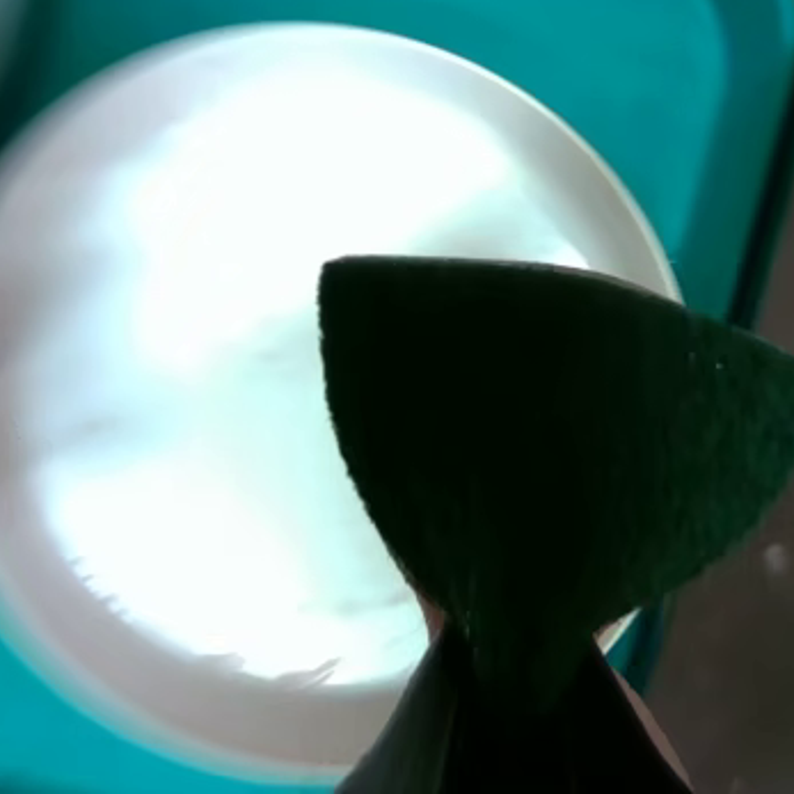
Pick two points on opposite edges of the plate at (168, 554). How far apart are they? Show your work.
Real size ≈ 20.0 cm
Opposite edges: (36, 666), (453, 58)
Size in the image = sqrt((453 - 36)^2 + (666 - 58)^2) = 737 px
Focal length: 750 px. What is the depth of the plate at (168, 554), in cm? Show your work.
Distance from the camera = focal length * real size / size in the image = 750 * 20.0 / 737 = 20.4 cm
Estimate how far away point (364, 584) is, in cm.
20.5
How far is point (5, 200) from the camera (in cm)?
18.7
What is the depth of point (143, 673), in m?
0.20
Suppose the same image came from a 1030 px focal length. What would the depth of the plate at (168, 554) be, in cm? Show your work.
Distance from the camera = focal length * real size / size in the image = 1030 * 20.0 / 737 = 28.0 cm
